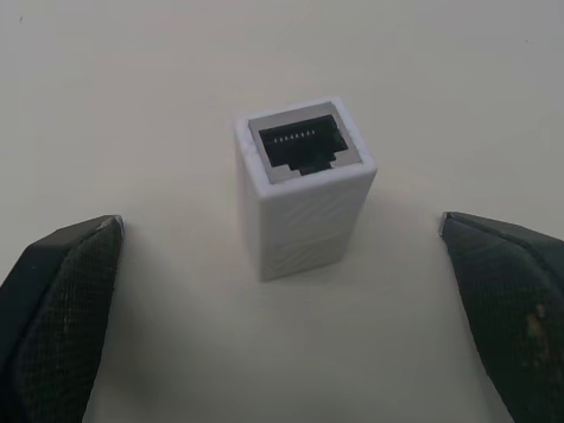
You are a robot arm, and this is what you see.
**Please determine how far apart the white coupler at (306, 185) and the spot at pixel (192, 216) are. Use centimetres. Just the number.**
4.0

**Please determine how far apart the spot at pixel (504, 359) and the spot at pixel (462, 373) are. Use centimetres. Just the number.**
1.9

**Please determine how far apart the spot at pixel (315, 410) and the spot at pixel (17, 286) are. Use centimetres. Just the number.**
5.8

